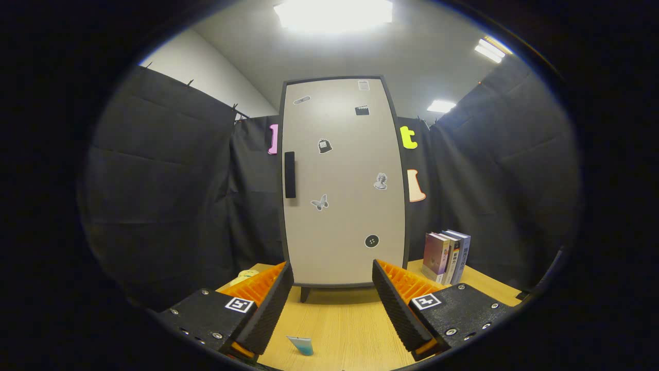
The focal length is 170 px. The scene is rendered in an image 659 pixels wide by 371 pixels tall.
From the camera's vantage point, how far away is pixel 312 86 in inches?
18.89

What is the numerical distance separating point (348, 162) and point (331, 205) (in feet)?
0.481

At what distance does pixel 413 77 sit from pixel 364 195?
225.3 centimetres

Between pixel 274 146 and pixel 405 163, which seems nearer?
pixel 405 163

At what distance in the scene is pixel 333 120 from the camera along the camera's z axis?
0.475 m

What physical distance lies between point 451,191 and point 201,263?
1.888 metres

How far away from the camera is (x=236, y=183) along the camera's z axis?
1068 mm

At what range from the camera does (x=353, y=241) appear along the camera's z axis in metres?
0.466

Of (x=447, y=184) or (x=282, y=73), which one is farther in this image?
(x=282, y=73)

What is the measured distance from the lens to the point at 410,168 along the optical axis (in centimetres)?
135.5

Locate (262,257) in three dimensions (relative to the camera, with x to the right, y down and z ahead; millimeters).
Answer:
(-487, 509, 1002)

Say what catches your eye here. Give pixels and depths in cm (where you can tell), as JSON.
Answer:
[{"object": "dark vertical handle", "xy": [290, 174], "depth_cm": 44.0}, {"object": "wooden table", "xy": [350, 319]}, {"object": "tall pale cabinet", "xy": [342, 180], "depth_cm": 47.0}]

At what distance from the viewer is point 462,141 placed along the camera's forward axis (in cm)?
100.9

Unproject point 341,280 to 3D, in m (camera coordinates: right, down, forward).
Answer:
(0.023, 0.313, 0.459)

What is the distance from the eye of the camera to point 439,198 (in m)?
1.244

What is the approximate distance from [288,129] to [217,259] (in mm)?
1045

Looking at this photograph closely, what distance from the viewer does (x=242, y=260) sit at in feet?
3.207

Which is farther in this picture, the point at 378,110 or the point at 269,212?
the point at 269,212
